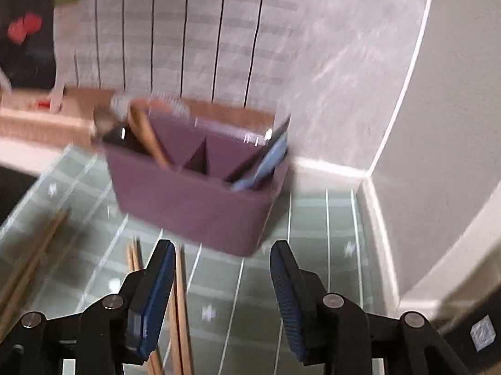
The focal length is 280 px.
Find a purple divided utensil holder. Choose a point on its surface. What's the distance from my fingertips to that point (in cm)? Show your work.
Where the fingertips would meet: at (226, 252), depth: about 12.9 cm
Purple divided utensil holder: at (185, 199), depth: about 27.2 cm
Forward = object depth - fingertip depth = 27.2 - 12.9 = 14.3 cm
Right of the fingertips: about -3.8 cm
Down from the fingertips: about -1.3 cm
Distance = sqrt(forward^2 + right^2 + down^2) = sqrt(14.3^2 + (-3.8)^2 + (-1.3)^2) = 14.9 cm
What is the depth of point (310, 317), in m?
0.072
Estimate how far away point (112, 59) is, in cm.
32.7
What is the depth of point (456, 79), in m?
0.175
